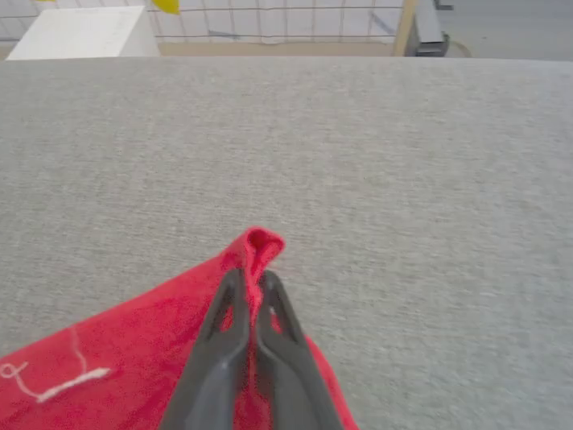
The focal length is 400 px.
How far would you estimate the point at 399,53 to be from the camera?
0.78 metres

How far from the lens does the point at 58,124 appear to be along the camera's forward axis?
9.05 inches

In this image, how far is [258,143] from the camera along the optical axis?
0.704 feet

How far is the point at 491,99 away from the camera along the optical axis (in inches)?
9.34

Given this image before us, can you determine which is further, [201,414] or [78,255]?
[78,255]

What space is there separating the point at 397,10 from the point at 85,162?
662 millimetres

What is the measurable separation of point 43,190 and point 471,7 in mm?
933

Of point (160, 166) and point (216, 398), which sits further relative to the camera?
point (160, 166)

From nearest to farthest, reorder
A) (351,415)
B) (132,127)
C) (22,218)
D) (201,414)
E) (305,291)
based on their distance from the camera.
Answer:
(201,414) < (351,415) < (305,291) < (22,218) < (132,127)

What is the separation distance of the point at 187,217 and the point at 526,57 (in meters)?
0.93

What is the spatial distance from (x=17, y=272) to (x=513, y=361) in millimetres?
205

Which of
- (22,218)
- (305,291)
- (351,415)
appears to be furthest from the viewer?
(22,218)

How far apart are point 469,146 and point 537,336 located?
97 millimetres

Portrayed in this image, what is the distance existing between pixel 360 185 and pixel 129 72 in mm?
177

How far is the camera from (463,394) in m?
0.14

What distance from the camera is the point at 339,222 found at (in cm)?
18.2

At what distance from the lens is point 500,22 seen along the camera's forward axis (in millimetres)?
891

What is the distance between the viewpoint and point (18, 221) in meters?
0.18

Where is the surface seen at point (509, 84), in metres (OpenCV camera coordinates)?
(0.127, -0.074, 0.248)

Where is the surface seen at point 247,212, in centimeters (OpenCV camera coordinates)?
(-1.8, -0.1, 18.5)

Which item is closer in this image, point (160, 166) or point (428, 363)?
point (428, 363)

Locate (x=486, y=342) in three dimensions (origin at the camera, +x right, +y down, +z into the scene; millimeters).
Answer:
(72, 46, 150)

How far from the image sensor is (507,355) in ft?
0.48
